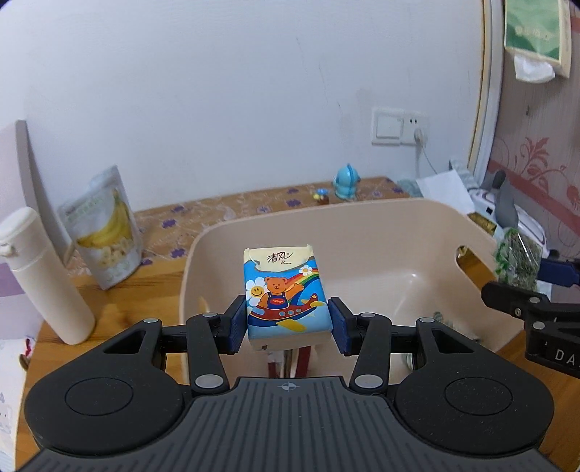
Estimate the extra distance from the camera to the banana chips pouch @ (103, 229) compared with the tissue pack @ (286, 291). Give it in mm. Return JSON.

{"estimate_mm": 182}

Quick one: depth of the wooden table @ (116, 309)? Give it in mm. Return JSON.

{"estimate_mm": 312}

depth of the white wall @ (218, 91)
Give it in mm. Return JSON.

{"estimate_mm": 449}

